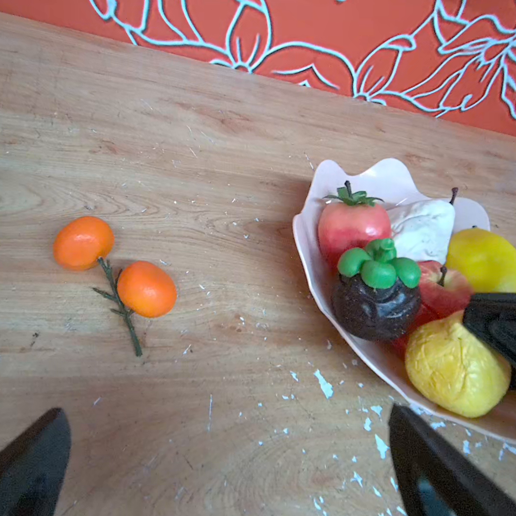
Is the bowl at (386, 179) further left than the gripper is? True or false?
false
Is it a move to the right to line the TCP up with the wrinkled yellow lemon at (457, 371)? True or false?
true
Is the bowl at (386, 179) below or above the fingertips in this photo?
above
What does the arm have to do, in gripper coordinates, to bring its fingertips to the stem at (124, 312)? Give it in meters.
left 0.075, down 0.069, forward 0.135
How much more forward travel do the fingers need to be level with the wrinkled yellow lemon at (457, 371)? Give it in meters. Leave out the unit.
0.081
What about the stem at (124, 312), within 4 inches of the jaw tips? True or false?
false
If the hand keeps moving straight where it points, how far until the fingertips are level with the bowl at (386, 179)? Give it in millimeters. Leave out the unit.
277
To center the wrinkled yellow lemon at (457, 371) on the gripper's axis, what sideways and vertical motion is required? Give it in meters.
right 0.142, down 0.070
